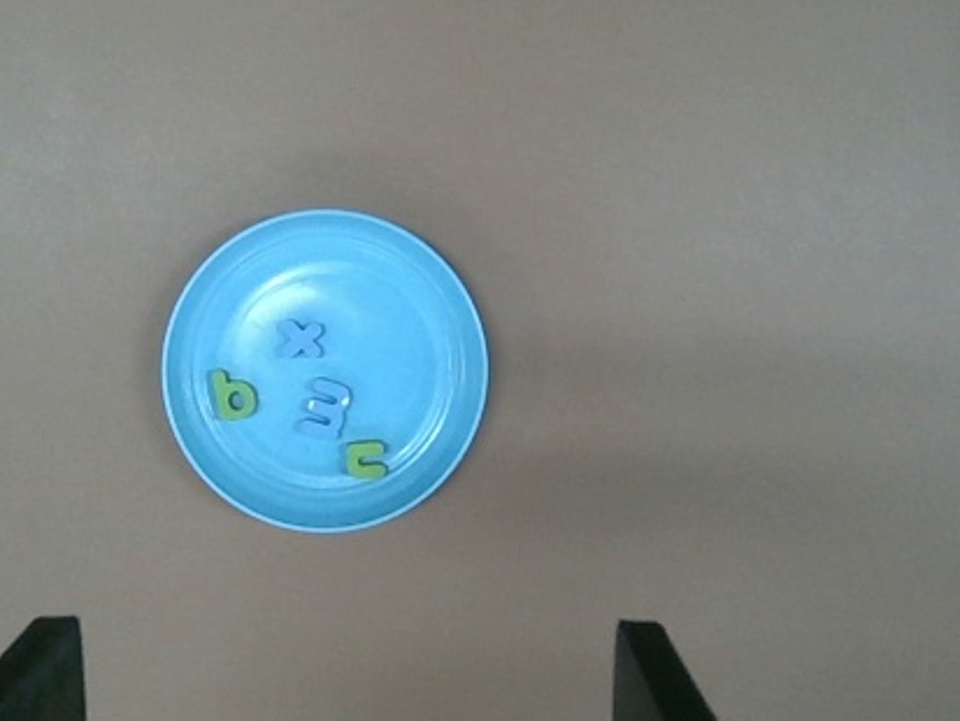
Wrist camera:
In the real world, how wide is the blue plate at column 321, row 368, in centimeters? approx. 19.9 centimeters
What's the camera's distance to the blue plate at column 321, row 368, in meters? approx. 0.575 meters
